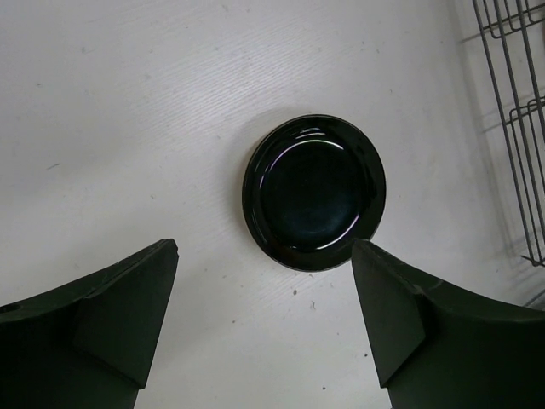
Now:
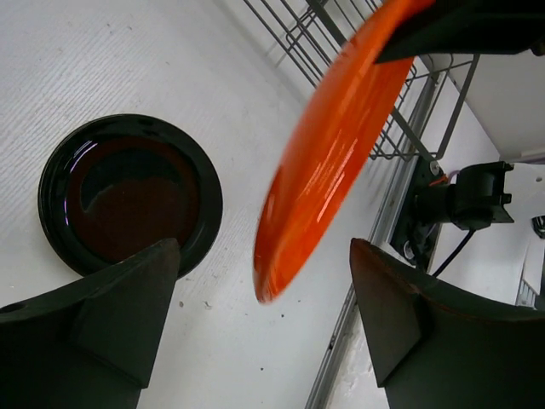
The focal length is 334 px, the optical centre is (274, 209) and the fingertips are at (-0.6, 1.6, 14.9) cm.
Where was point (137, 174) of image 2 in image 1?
[324, 171]
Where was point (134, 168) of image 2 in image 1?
[324, 166]
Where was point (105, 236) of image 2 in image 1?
[276, 207]
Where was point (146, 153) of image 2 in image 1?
[339, 159]
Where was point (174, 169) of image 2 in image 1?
[352, 183]
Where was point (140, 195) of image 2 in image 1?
[316, 189]
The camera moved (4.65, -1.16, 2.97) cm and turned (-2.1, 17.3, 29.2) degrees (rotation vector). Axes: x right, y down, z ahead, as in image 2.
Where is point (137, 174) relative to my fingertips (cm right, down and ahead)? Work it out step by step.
In image 1: (324, 171)
Lens distortion: small
Without the rotation = (324, 171) rotated by (2.1, -17.3, -29.2) degrees = (198, 164)
Disparity in x = 198 − 137 = 61 px
Pixels from centre = 198 − 274 = -76 px
Depth = (focal length × move right − pixels from centre × move ahead) / disparity = (334 × 4.65 − (-76) × 2.97) / 61 = (1553.1 − (-225.72)) / 61 = 1778.82 / 61 = 29.2 cm
Right of the camera = (x − centre x) × depth / focal length = (137 − 274) × 29.2 / 334 = -12.0 cm
Down from the camera = (y − centre y) × depth / focal length = (174 − 209) × 29.2 / 334 = -3.1 cm
Offset = (right, down, depth) − fingertips = (-12.0, -3.1, 29.2) − (-0.6, 1.6, 14.9) = (-11.4, -4.7, 14.3) cm
Between the fingers? no
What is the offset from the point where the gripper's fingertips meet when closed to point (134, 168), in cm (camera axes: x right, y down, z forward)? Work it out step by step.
In image 1: (324, 166)
Lens distortion: small
Without the rotation = (324, 166) rotated by (2.1, -17.3, -29.2) degrees = (196, 160)
Disparity in x = 196 − 134 = 62 px
Pixels from centre = 196 − 274 = -78 px
Depth = (focal length × move right − pixels from centre × move ahead) / disparity = (334 × 4.65 − (-78) × 2.97) / 62 = (1553.1 − (-231.66)) / 62 = 1784.76 / 62 = 28.8 cm
Right of the camera ≈ -12.2 cm
Down from the camera ≈ -3.6 cm
Offset = (right, down, depth) − fingertips = (-12.2, -3.6, 28.8) − (-0.6, 1.6, 14.9) = (-11.6, -5.2, 13.9) cm
Between the fingers? no
